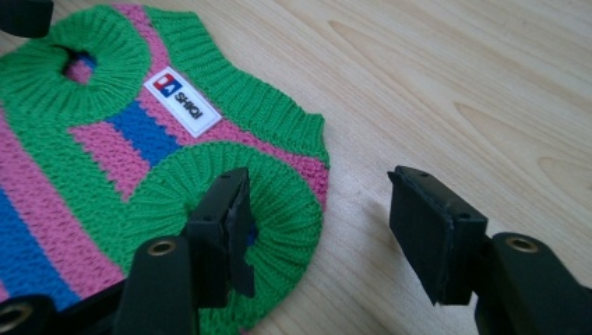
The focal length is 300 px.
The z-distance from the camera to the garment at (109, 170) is 10.0 cm.
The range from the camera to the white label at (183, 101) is 11.5 cm.
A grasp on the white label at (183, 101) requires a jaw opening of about 1.4 cm.
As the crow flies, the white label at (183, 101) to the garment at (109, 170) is 3.6 cm.
